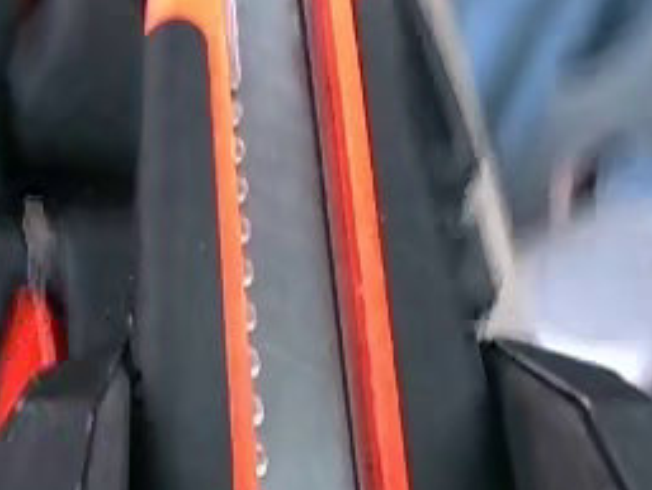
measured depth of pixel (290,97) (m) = 0.114
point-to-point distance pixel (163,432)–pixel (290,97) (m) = 0.046
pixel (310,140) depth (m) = 0.112
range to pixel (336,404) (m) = 0.093
